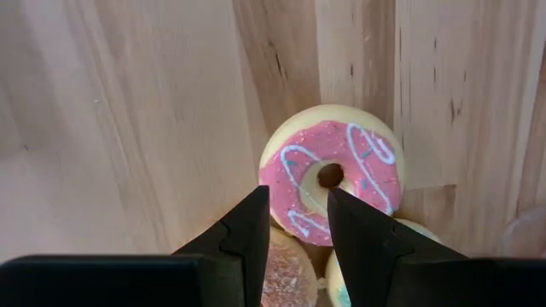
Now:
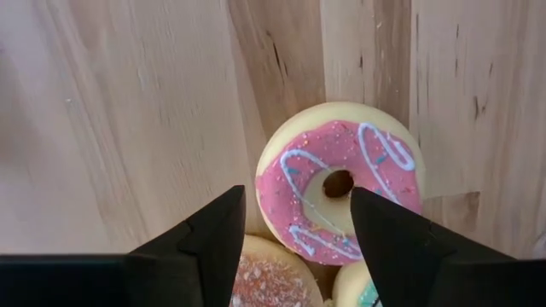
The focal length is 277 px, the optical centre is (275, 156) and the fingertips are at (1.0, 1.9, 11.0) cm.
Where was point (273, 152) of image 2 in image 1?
[274, 147]
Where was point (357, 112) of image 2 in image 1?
[346, 114]
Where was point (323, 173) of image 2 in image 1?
[317, 165]
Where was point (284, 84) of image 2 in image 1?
[284, 88]
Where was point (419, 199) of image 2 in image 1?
[400, 189]
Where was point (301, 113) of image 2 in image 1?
[299, 114]
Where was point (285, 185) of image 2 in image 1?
[284, 175]
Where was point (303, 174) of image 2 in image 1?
[299, 166]
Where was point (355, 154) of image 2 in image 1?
[344, 150]
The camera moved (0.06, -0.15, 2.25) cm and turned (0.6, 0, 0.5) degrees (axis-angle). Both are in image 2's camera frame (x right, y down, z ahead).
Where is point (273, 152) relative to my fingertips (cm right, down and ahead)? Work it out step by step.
Match in image 1: (274, 147)
Lens distortion: small
Corrected for the turn = (274, 147) rotated by (-0.6, 0, -0.5) degrees = (274, 150)
Parallax in y = 150 − 152 = -2 px, too small to triangulate
Depth by eye ≈ 13.0 cm
Right of the camera = (x − centre x) × depth / focal length = (273 − 275) × 13.0 / 277 = -0.1 cm
Down from the camera = (y − centre y) × depth / focal length = (152 − 156) × 13.0 / 277 = -0.2 cm
From the fingertips = (right, down, depth) − fingertips = (-0.1, -0.2, 13.0) − (1.0, 1.9, 11.0) = (-1.1, -2.1, 2.0) cm
Between the fingers? no
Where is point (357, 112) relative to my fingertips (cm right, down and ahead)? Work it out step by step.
Match in image 1: (346, 114)
Lens distortion: small
Corrected for the turn = (346, 114) rotated by (-0.6, 0, -0.5) degrees = (346, 116)
Parallax in x = 346 − 357 = -11 px
Pixels from centre = 346 − 275 = 71 px
Depth = (focal length × move right − pixels from centre × move ahead) / parallax = (277 × 0.06 − 71 × 2.25) / (-11) = (16.62 − 159.75) / (-11) = -143.13 / (-11) = 13.0 cm
Right of the camera = (x − centre x) × depth / focal length = (357 − 275) × 13.0 / 277 = 3.8 cm
Down from the camera = (y − centre y) × depth / focal length = (112 − 156) × 13.0 / 277 = -2.1 cm
From the fingertips = (right, down, depth) − fingertips = (3.8, -2.1, 13.0) − (1.0, 1.9, 11.0) = (2.8, -4.0, 2.0) cm
Between the fingers? no
